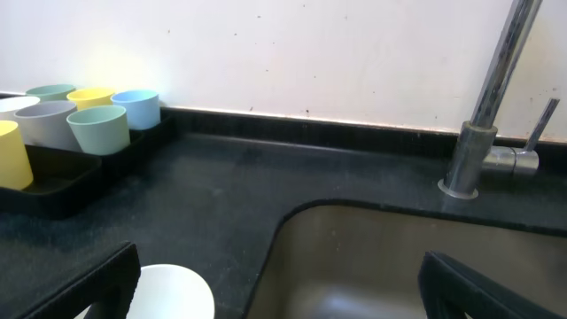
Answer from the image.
In a straight line, how far is the yellow cup at (16, 177) from the fingertips? [inches]
=> 17.4 in
Is the faucet at (477, 156) to the gripper's left or to its right?
=> right
Looking at this photo, what's the depth of the faucet at (477, 156)? [inches]
=> 13.7 in
